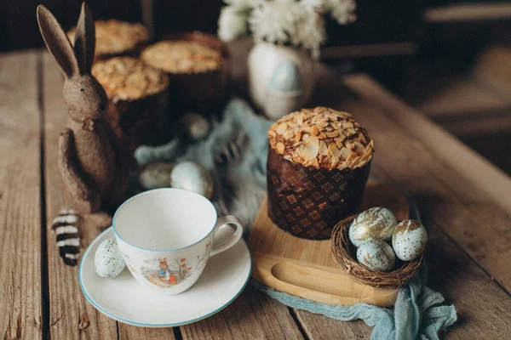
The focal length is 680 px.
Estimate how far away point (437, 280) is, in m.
0.612
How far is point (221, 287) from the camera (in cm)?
57.3
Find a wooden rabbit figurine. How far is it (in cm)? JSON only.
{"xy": [85, 123], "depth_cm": 62.1}
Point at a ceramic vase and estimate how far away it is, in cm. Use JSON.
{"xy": [279, 78], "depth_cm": 80.2}
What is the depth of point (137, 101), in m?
0.725
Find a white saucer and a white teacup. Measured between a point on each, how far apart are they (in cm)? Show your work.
White saucer: at (169, 307), depth: about 55.5 cm
White teacup: at (169, 237), depth: about 60.7 cm
Offset in the image plane: about 5.2 cm
Depth offset = 60.7 - 55.5 = 5.2 cm
Straight-line distance = sqrt(offset in the image plane^2 + depth offset^2) = sqrt(5.2^2 + 5.2^2) = 7.4 cm
